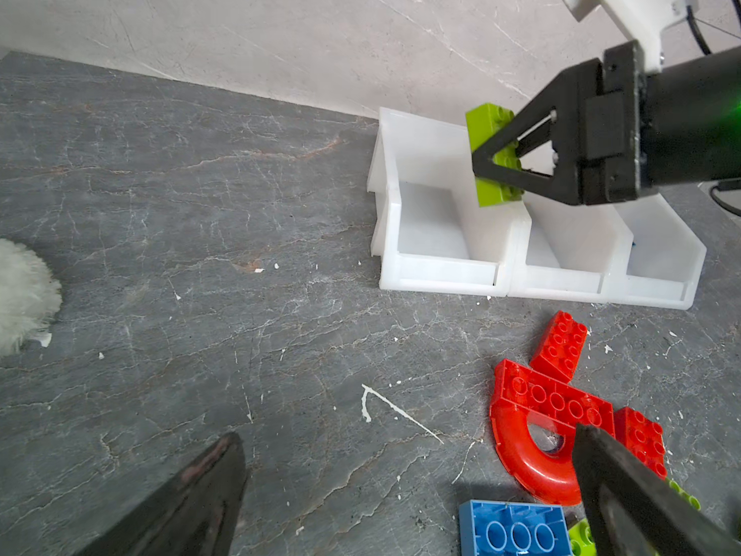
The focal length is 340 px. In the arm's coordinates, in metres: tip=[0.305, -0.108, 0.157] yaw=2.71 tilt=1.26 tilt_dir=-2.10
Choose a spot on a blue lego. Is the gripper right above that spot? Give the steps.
Blue lego: at (513, 536)
Spot straight below the gripper: (344, 544)
Error right in the picture: about 0.102 m
Error up in the picture: about 0.005 m
Picture right, in the arm's axes = (cos(yaw), sin(yaw)) = (cos(2.71), sin(2.71)) = (-0.908, 0.418)
Picture up, in the arm's axes = (-sin(yaw), cos(yaw)) = (-0.418, -0.908)
Move = error right * picture right + error up * picture up = 0.102 * (-0.908, 0.418) + 0.005 * (-0.418, -0.908) = (-0.095, 0.038) m
Target = tip + move = (0.305, -0.108) + (-0.095, 0.038) = (0.210, -0.070) m
Length of the move = sqrt((-0.095)^2 + 0.038^2) = 0.102 m
Lined up (within 0.02 m)? 0.102 >= 0.02, so no
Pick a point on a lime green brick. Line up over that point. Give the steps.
Lime green brick: at (486, 120)
Spot straight below the gripper: (344, 544)
Error right in the picture: about 0.051 m
Error up in the picture: about 0.197 m
Picture right, in the arm's axes = (cos(yaw), sin(yaw)) = (cos(2.71), sin(2.71)) = (-0.908, 0.418)
Picture up, in the arm's axes = (-sin(yaw), cos(yaw)) = (-0.418, -0.908)
Move = error right * picture right + error up * picture up = 0.051 * (-0.908, 0.418) + 0.197 * (-0.418, -0.908) = (-0.129, -0.158) m
Target = tip + move = (0.305, -0.108) + (-0.129, -0.158) = (0.176, -0.266) m
Length of the move = sqrt((-0.129)^2 + (-0.158)^2) = 0.204 m
Lined up before moving (within 0.02 m)? 0.204 >= 0.02, so no
